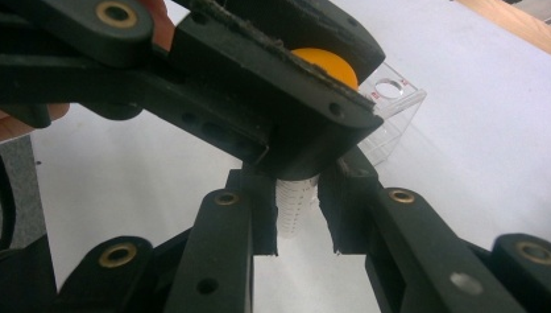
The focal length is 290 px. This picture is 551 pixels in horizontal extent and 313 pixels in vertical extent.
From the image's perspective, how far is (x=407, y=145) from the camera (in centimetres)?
24.1

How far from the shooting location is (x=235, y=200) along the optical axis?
0.240 ft

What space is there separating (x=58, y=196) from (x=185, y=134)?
0.335ft

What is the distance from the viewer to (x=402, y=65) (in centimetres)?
29.7

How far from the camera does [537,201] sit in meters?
0.214

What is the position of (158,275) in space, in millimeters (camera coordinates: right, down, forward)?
(-26, 26, 62)

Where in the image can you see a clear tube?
[297,208]

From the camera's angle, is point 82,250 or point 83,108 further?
point 83,108

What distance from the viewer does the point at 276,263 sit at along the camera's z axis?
0.187 metres

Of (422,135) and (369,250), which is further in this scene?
(422,135)

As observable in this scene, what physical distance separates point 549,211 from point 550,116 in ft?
0.347

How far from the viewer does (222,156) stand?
0.232m

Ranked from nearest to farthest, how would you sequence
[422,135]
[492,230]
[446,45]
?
1. [492,230]
2. [422,135]
3. [446,45]

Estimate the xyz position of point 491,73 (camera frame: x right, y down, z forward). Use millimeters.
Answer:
(223, -86, 293)

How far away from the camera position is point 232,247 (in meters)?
0.057

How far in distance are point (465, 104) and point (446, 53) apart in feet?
0.248

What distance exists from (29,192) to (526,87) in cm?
126.9

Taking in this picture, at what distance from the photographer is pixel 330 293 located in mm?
177
